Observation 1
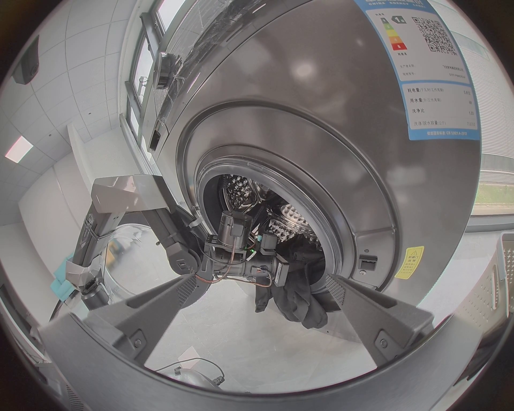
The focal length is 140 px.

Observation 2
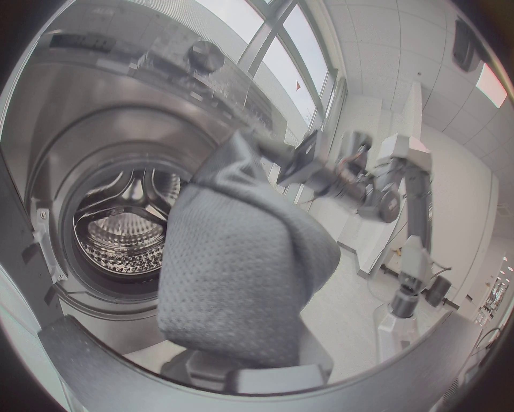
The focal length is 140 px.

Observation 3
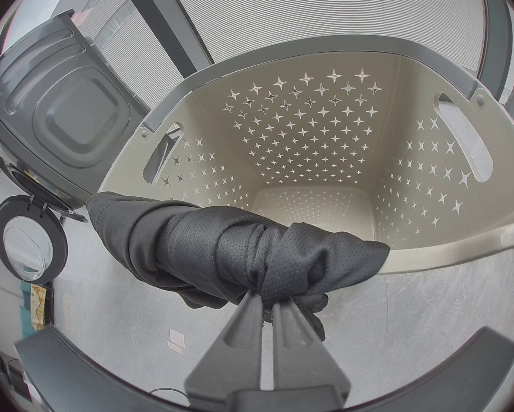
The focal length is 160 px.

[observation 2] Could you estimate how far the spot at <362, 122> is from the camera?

Around 179.3 cm.

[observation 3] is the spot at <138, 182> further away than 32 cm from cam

No

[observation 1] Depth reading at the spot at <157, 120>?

Estimated at 20.4 cm.

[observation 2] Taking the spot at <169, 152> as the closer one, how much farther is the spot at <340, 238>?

My estimate is 197.5 cm.

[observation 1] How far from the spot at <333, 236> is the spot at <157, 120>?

It's about 34.7 cm.

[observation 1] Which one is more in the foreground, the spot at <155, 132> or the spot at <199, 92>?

Closer: the spot at <199, 92>

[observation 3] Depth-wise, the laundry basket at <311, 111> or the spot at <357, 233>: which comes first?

It looks like the laundry basket at <311, 111> is nearer.

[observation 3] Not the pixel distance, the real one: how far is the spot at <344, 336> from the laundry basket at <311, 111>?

Around 45.1 cm, point to point.

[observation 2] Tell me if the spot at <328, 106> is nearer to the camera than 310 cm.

Yes

